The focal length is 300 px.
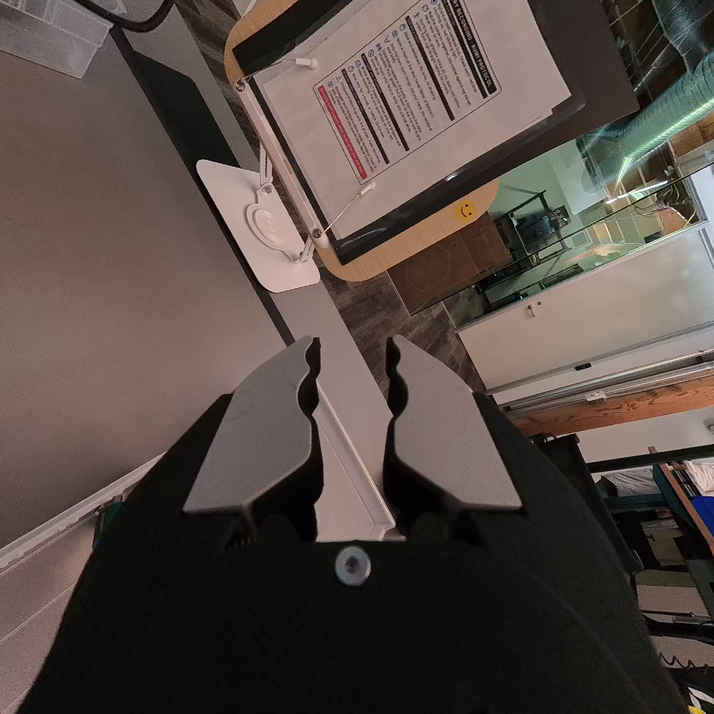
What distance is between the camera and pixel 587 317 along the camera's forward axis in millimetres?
3355

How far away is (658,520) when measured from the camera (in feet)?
6.57

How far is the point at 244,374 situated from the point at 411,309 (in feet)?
8.55

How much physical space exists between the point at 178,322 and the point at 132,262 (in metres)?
0.08

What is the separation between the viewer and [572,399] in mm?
4073

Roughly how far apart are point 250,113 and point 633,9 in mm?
6014

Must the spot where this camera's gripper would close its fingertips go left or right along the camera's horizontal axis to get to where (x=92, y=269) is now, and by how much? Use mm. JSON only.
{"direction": "left", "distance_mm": 258}

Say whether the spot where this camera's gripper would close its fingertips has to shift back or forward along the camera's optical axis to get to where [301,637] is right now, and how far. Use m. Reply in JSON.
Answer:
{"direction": "back", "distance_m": 0.102}

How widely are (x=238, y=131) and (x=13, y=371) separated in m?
0.55

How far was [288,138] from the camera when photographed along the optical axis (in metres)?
0.37

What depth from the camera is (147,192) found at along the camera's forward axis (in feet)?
1.21

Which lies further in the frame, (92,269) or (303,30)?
(303,30)

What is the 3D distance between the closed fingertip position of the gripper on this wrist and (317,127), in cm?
35.4

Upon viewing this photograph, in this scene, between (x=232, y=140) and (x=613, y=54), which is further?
(x=232, y=140)

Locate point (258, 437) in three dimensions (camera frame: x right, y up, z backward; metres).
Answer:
(-0.026, -0.021, -0.079)

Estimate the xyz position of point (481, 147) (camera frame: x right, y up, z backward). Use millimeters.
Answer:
(142, 238, -341)

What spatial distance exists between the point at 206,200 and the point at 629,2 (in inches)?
234.41

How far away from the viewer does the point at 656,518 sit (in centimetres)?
200.4

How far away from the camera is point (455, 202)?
362 mm

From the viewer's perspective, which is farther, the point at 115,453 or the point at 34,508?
the point at 115,453

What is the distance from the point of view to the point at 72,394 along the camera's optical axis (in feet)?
0.82

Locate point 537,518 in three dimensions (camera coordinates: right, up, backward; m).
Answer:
(0.036, -0.033, -0.060)

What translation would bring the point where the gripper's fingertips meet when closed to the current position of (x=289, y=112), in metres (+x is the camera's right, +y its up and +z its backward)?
(-0.081, 0.291, -0.221)

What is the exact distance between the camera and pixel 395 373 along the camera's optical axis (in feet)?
0.34

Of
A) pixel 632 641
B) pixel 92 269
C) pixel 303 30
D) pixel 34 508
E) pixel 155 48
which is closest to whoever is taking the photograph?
pixel 632 641

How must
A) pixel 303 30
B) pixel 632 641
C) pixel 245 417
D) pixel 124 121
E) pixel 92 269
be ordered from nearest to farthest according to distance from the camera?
pixel 632 641 < pixel 245 417 < pixel 92 269 < pixel 303 30 < pixel 124 121

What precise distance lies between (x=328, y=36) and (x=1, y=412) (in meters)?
0.49
